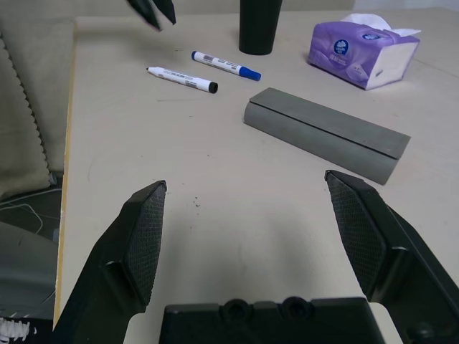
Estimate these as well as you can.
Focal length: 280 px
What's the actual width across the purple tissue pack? ~8.4 centimetres
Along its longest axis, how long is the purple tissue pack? ~14.6 centimetres
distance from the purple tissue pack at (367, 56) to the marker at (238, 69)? ~17.7 centimetres
